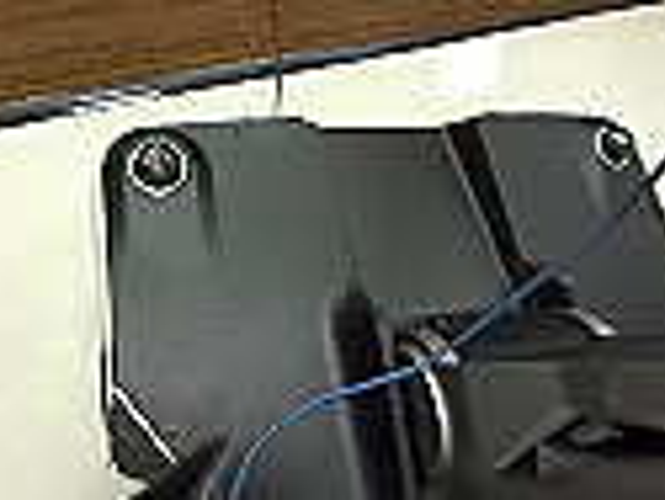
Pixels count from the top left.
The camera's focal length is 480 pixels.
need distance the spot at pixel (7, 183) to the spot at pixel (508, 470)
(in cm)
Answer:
66.4 cm
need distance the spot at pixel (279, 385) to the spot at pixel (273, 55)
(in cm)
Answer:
61.2 cm
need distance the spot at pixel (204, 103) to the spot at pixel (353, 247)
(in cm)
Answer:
42.6 cm
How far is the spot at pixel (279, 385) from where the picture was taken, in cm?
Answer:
40.5 cm
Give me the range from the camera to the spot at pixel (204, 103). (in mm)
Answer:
772 mm
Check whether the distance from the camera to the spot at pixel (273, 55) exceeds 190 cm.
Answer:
No
